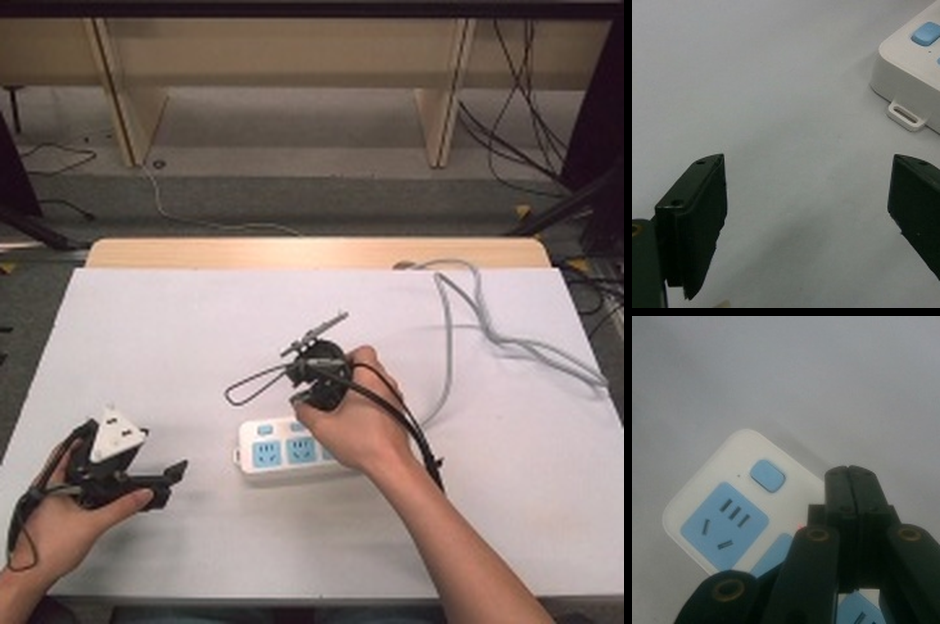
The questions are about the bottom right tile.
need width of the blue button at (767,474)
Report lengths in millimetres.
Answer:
17 mm
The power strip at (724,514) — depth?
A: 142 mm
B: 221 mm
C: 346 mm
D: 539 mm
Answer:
A: 142 mm
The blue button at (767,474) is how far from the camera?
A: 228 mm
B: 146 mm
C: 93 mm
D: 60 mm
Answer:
B: 146 mm
